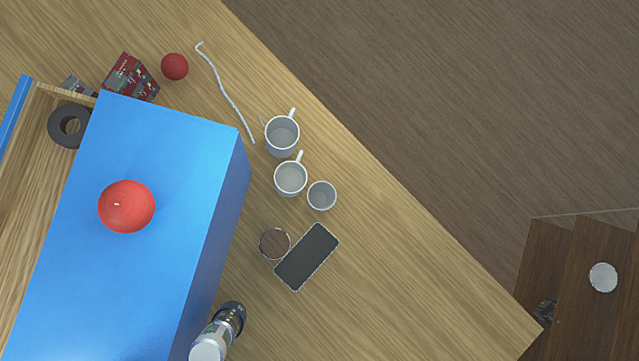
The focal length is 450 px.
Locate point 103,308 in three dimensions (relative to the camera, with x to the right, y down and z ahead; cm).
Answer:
(-30.1, 17.7, 61.1)

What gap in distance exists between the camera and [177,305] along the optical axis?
62.1 cm

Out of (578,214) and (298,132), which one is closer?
(298,132)

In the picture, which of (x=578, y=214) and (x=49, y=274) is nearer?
(x=49, y=274)

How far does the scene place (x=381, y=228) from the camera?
1082mm

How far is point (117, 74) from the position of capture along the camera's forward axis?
0.894 metres

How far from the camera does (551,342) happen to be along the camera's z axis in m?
1.673

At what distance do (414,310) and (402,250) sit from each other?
0.143 m

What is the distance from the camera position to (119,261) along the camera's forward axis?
621 mm

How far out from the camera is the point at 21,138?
66.2cm

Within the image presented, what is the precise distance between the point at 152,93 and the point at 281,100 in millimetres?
307

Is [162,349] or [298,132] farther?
[298,132]

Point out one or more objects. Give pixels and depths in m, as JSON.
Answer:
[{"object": "jar", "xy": [274, 244], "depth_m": 0.949}, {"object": "mug", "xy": [282, 135], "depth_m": 1.084}, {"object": "cup", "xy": [321, 195], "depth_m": 1.075}]

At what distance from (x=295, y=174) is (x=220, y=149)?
0.429 metres

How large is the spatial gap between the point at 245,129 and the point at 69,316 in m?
0.592

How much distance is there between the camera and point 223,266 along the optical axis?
40.06 inches

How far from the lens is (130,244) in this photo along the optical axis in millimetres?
626

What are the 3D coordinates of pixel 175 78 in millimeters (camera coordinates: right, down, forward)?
(-341, -243, 1043)
